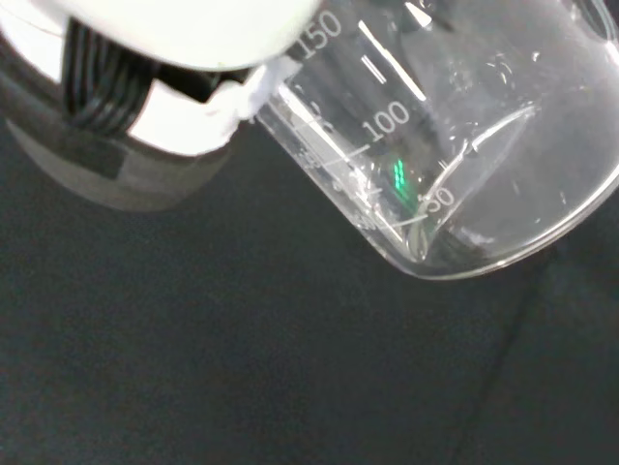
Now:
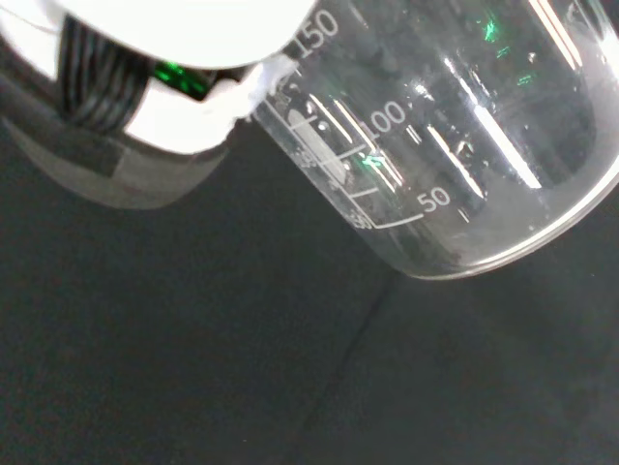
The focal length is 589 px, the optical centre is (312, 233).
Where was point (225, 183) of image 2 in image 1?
[297, 226]
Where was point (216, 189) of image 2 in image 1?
[287, 232]
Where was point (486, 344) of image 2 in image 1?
out of view
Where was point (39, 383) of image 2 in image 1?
[124, 433]
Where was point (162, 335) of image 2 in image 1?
[245, 384]
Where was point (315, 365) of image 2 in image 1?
[423, 419]
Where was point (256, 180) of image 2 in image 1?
[329, 220]
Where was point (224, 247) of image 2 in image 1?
[302, 290]
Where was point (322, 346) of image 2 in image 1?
[429, 396]
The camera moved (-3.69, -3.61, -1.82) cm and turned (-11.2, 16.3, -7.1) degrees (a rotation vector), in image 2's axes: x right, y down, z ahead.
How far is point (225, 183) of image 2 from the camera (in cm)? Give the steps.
Match in image 1: (297, 226)
Lens distortion: small
Corrected for the turn = (297, 226) rotated by (11.2, -16.3, 7.1) degrees = (130, 92)
Disparity in x = 130 − 225 = -95 px
Pixels from centre = 130 − 312 = -182 px
Depth = (focal length × move right − pixels from centre × move ahead) / disparity = (589 × (-3.69) − (-182) × (-1.82)) / (-95) = (-2173.41 − 331.24) / (-95) = -2504.65 / (-95) = 26.4 cm
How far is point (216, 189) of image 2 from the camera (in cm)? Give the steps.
Match in image 1: (287, 232)
Lens distortion: small
Corrected for the turn = (287, 232) rotated by (11.2, -16.3, 7.1) degrees = (118, 97)
Disparity in x = 118 − 216 = -98 px
Pixels from centre = 118 − 312 = -194 px
Depth = (focal length × move right − pixels from centre × move ahead) / disparity = (589 × (-3.69) − (-194) × (-1.82)) / (-98) = (-2173.41 − 353.08) / (-98) = -2526.49 / (-98) = 25.8 cm
